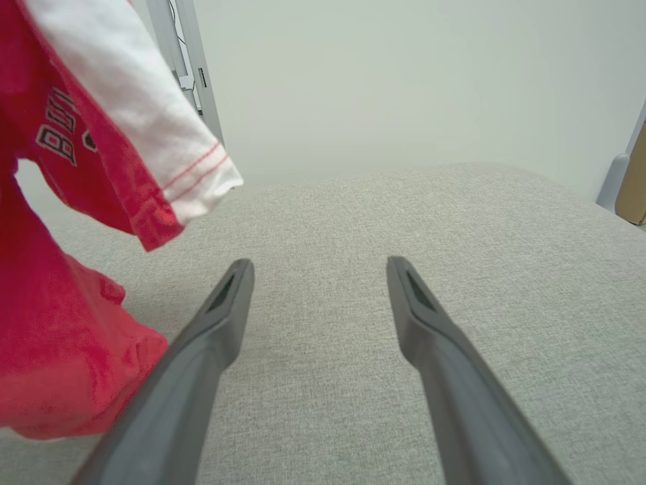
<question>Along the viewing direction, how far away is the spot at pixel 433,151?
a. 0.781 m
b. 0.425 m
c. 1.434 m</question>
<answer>a</answer>
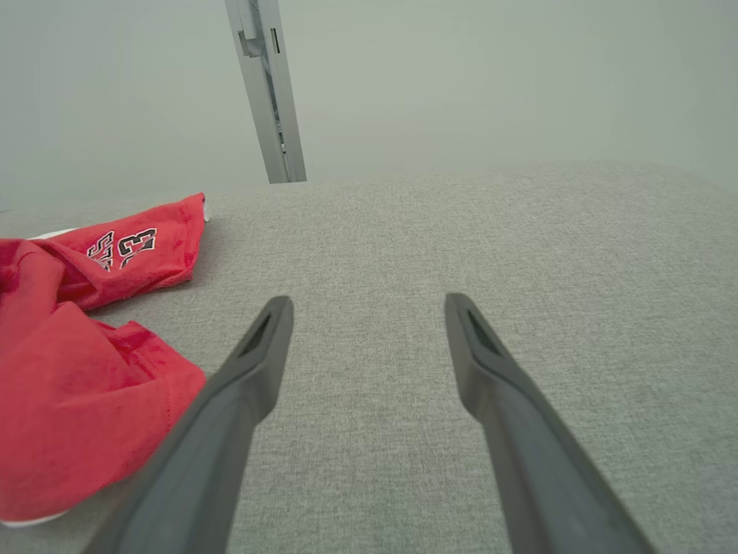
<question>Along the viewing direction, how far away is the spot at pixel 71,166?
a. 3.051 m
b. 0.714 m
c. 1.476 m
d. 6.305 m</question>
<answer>b</answer>
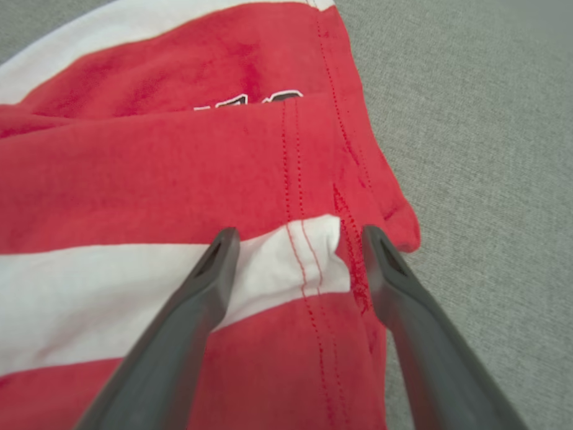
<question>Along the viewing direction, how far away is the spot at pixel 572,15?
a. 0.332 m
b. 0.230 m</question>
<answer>b</answer>
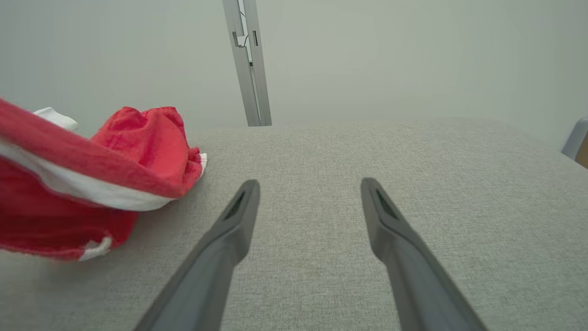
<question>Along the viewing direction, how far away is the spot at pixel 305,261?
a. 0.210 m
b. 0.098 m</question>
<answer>a</answer>
